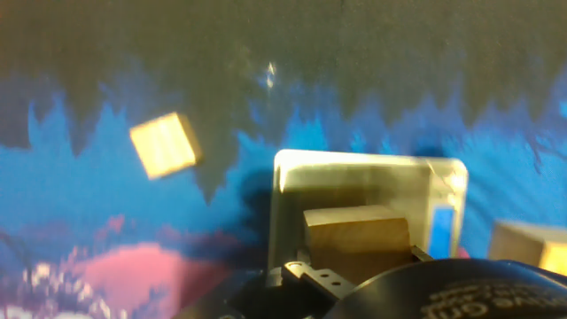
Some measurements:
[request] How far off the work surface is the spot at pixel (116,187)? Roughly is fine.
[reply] 0 centimeters
